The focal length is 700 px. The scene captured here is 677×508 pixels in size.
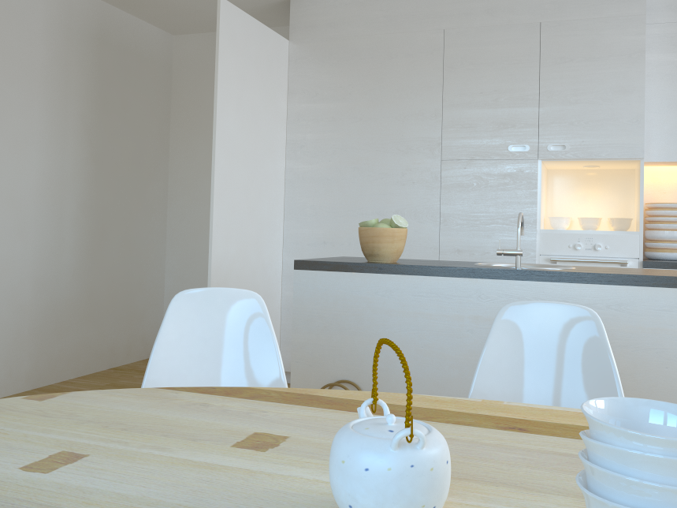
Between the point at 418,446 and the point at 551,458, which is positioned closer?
the point at 418,446

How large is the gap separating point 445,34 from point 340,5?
77cm

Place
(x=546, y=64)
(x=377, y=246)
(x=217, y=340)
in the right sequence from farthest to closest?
(x=546, y=64)
(x=377, y=246)
(x=217, y=340)

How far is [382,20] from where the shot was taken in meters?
4.58

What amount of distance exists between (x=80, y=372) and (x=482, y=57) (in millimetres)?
3491

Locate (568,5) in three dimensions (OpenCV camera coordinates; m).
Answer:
(1.41, -1.51, 4.17)

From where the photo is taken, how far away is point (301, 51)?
4.78m

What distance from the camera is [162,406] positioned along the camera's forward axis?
1356mm

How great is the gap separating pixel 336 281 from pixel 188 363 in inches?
37.9

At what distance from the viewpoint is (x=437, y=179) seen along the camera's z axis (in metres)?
4.48

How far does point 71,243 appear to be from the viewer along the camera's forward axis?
190 inches

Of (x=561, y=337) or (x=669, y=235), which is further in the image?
(x=669, y=235)

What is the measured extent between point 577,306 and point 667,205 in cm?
287

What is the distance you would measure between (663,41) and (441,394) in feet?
9.36

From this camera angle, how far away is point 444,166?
4.46 m

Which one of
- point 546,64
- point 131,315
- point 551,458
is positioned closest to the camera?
point 551,458

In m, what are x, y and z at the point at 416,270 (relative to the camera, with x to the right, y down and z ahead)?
(0.30, 0.06, 2.69)

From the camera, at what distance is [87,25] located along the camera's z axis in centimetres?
484

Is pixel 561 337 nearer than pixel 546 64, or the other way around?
pixel 561 337

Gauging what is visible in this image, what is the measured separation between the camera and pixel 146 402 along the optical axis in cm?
138

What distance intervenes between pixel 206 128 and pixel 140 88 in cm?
61

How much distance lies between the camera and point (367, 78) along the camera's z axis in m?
4.62

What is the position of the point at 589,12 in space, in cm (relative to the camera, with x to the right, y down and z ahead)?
(152, -146, 413)
